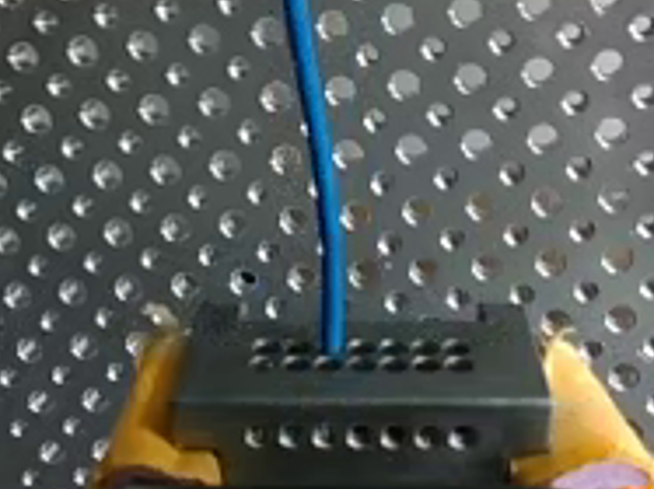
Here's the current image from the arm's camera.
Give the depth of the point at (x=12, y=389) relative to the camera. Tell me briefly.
Maybe 37.5 centimeters.
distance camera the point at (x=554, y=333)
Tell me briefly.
It's 33.6 centimeters away.
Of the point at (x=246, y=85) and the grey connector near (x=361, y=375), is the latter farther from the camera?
No
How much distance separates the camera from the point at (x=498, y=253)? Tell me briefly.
Maybe 32.9 centimeters.
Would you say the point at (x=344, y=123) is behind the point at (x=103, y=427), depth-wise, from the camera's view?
No
